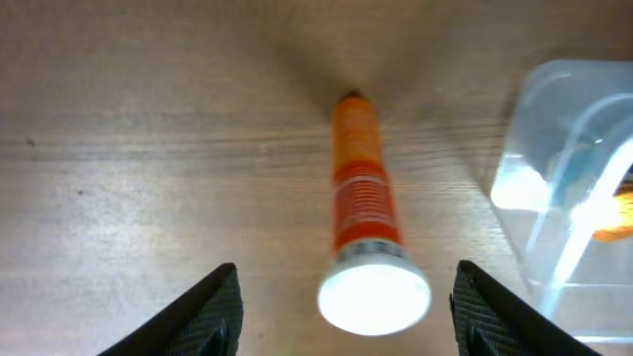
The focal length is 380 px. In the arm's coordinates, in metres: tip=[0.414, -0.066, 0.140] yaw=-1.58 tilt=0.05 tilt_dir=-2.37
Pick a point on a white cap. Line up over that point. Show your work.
White cap: pixel (374, 290)
Going straight down, the gripper lands at: (342, 87)
Error right in the image ≈ 0.008 m
Error up in the image ≈ -0.019 m
Image right, in the arm's axes = (cos(yaw), sin(yaw)) = (cos(-1.58), sin(-1.58)) = (-0.009, -1.000)
Image up, in the arm's axes = (-sin(yaw), cos(yaw)) = (1.000, -0.009)
Move = error right × image right + error up × image up = 0.008 × (-0.009, -1.000) + (-0.019) × (1.000, -0.009) = (-0.019, -0.008) m
New position = tip + move = (0.414, -0.066) + (-0.019, -0.008) = (0.395, -0.074) m
Length of the move = √((-0.019)² + (-0.008)²) = 0.021 m
Lined up before moving (within 0.02 m)? 0.021 ≥ 0.02, so no
